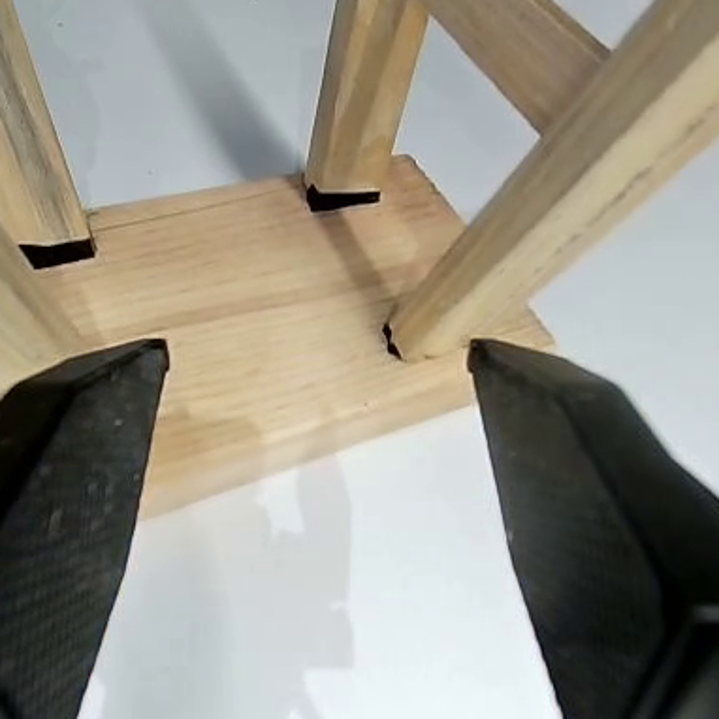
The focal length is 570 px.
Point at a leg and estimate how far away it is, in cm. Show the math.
Location: (377, 31)
Opposite edges: (337, 2), (425, 22)
Span in the image = √((425 − 337)² + (22 − 2)²) = 90 px
Physical span ≈ 3.4 cm
Depth = focal length × physical span / span in the image = 570 × 3.4 / 90 = 21.5 cm
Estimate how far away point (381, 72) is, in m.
0.227
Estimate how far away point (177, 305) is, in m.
0.225
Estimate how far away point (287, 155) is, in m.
0.328
